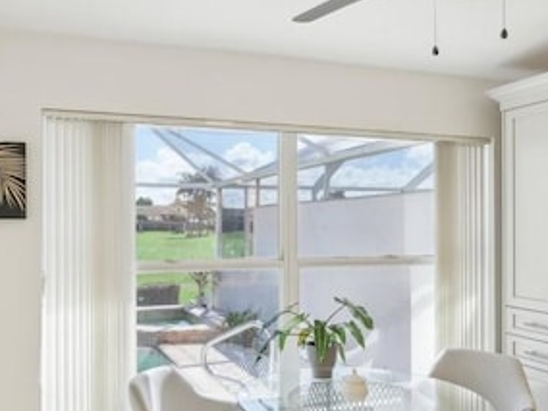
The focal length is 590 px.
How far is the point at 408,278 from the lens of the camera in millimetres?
3697

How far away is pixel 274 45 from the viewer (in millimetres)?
3036

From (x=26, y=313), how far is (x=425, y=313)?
2.35 m

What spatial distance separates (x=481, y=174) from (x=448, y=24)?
114 cm

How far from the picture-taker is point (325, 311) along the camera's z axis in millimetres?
3430

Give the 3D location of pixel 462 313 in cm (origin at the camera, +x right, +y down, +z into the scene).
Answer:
(114, 67, 375)

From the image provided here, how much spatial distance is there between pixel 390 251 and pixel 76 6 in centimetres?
223

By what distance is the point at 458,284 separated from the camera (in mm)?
3746

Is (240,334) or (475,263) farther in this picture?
(475,263)

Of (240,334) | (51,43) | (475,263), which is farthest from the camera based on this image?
(475,263)

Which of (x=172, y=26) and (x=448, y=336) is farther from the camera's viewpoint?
(x=448, y=336)

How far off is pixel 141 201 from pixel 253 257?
2.28ft

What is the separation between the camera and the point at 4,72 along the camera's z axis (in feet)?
8.54

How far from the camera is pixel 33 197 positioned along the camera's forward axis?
103 inches

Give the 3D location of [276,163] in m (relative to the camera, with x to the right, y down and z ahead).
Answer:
(0.01, -0.23, 3.31)

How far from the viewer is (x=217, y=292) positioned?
3.15 metres

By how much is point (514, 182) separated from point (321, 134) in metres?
1.13

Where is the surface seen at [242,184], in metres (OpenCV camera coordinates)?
(-0.18, -0.11, 3.22)

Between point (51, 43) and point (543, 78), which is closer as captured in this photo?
point (51, 43)

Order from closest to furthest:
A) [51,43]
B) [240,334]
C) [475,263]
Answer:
[51,43], [240,334], [475,263]

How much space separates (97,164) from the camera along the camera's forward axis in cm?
282

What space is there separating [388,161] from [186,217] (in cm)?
131

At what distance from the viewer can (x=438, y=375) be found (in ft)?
10.5
